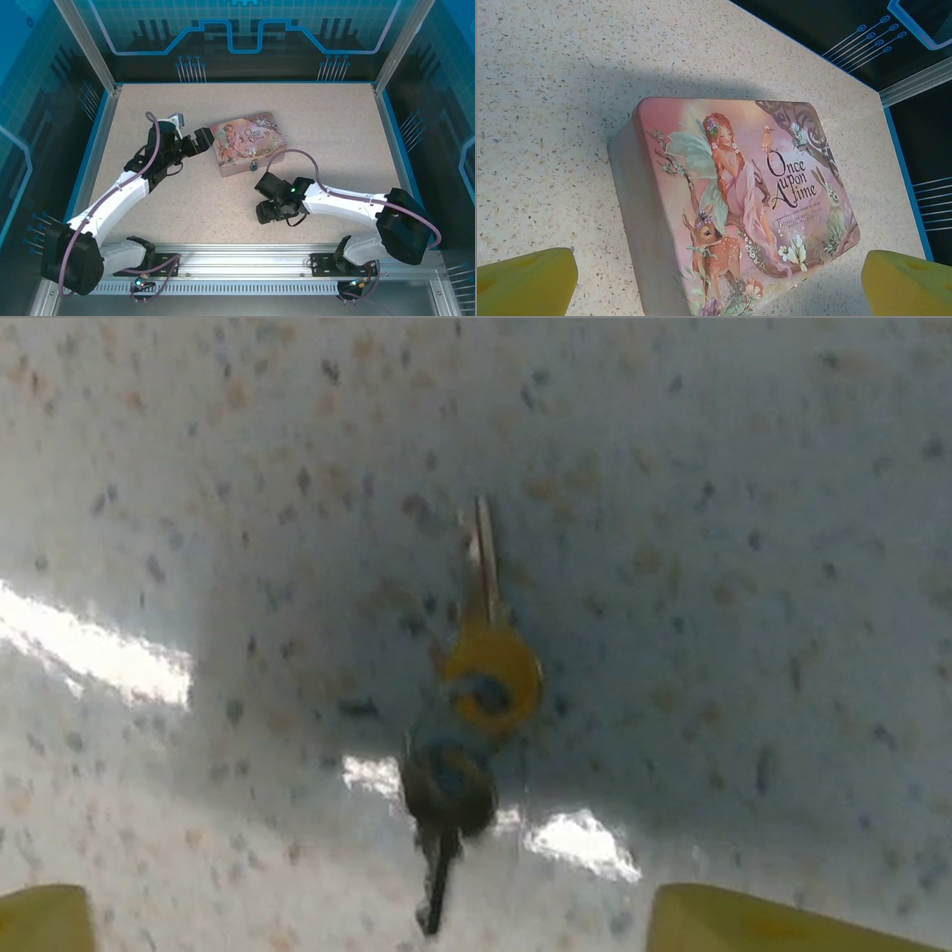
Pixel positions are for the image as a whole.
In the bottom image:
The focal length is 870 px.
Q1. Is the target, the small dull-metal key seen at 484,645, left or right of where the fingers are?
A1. right

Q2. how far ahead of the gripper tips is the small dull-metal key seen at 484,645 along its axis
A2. 0.032 m

